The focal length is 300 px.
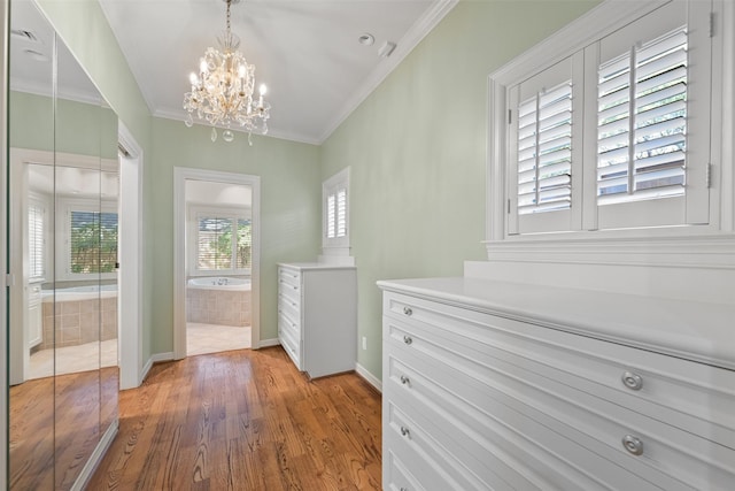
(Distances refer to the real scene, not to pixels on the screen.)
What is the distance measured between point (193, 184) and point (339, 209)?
3.96 metres

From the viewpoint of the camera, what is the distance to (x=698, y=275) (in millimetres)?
837

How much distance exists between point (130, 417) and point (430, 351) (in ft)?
7.88

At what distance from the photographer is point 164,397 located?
8.12 feet

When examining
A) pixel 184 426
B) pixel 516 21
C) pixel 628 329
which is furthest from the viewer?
pixel 184 426

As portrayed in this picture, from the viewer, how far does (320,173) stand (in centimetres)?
407

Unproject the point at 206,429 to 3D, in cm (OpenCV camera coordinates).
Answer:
(-111, 127, 204)

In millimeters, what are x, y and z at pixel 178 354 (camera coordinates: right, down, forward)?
(-2102, 1214, 3287)

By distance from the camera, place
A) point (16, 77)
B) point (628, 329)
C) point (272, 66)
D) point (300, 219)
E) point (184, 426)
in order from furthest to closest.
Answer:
point (300, 219) > point (272, 66) > point (184, 426) > point (16, 77) > point (628, 329)

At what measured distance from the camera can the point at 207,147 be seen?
3.46 m

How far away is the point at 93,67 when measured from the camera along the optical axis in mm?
1766

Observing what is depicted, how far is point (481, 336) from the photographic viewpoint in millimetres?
924

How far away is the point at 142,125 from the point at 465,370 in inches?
137

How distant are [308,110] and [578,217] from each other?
2.96 m

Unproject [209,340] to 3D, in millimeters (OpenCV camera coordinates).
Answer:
(-2144, 1294, 4012)

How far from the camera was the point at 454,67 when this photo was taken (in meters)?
1.80

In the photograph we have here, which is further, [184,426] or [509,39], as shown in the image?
[184,426]

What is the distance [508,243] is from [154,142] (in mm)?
3672

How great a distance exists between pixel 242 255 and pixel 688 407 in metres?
6.98

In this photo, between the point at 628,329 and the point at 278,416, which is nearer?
the point at 628,329

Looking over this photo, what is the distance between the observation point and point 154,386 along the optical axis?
2.66 m

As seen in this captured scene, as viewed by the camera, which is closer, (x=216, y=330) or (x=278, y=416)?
(x=278, y=416)

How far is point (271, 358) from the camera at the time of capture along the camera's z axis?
3365 mm
